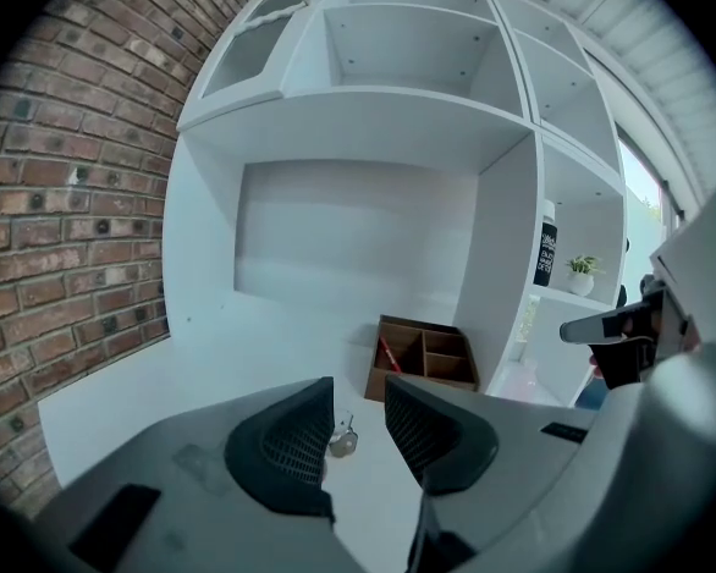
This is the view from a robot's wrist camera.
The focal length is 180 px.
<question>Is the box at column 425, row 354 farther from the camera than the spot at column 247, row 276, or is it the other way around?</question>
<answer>spot at column 247, row 276</answer>
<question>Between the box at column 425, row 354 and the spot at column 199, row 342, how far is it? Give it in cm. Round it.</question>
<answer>50</answer>
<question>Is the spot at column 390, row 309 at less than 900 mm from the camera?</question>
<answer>yep</answer>
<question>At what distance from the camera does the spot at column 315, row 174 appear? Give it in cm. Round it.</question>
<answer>52</answer>
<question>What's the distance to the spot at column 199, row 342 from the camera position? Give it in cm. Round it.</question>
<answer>34</answer>
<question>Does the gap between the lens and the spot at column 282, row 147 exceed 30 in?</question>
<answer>nope</answer>
